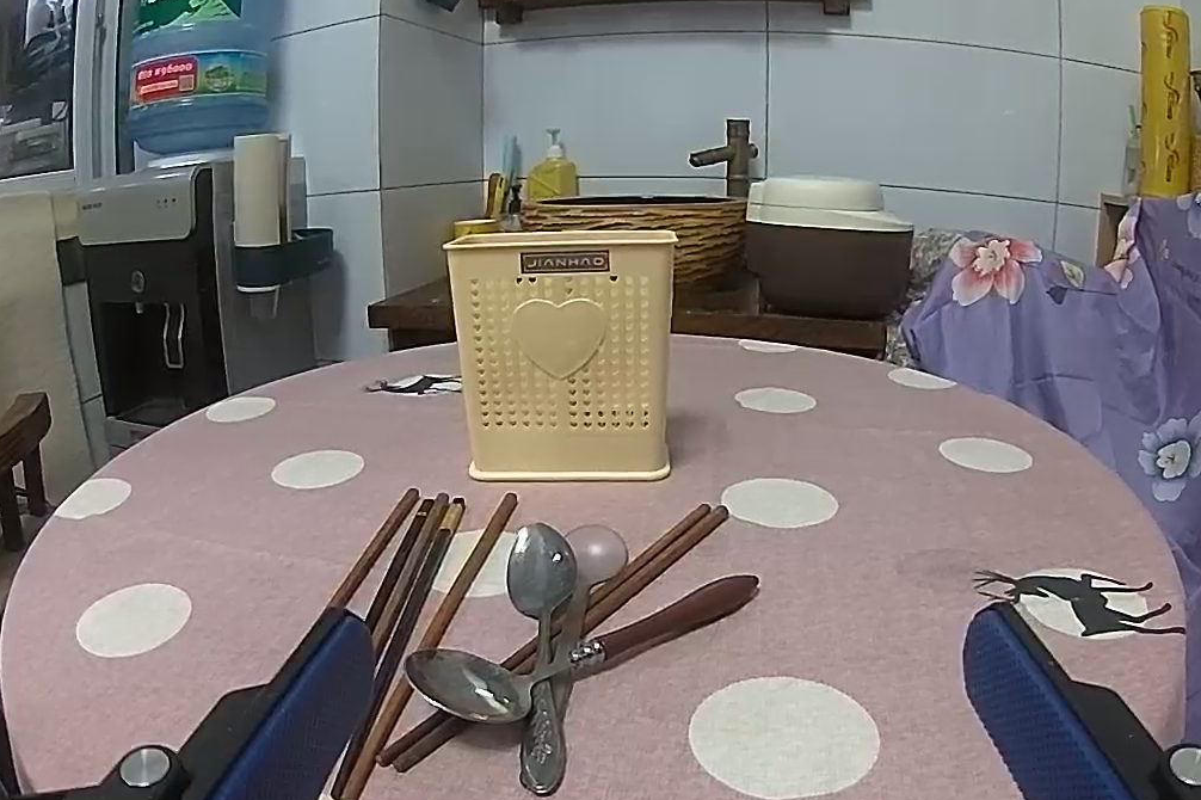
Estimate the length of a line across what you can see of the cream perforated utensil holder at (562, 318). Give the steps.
True size ≈ 13.1 cm
Edges: (460, 356), (668, 354)
Apparent size = √((668 − 460)² + (356 − 354)²) = 208 px
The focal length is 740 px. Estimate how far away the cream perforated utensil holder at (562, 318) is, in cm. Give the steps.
Depth = focal length × true size ÷ apparent size = 740 × 13.1 ÷ 208 = 46.6 cm
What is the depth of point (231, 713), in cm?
7.2
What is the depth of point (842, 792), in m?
0.22
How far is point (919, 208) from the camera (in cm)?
135.4
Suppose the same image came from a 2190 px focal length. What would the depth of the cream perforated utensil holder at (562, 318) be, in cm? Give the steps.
Depth = focal length × true size ÷ apparent size = 2190 × 13.1 ÷ 208 = 137.9 cm
